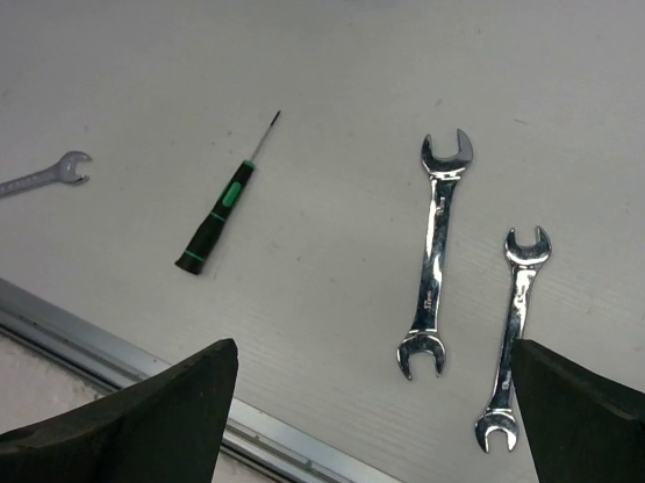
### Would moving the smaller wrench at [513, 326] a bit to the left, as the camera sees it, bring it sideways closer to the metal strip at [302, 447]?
yes

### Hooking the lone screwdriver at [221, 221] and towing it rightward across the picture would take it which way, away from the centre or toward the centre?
toward the centre

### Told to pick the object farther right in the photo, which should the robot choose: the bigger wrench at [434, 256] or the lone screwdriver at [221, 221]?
the bigger wrench

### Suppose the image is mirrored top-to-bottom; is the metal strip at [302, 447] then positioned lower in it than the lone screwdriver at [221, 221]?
no

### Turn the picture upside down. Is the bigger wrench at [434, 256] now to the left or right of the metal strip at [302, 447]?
left

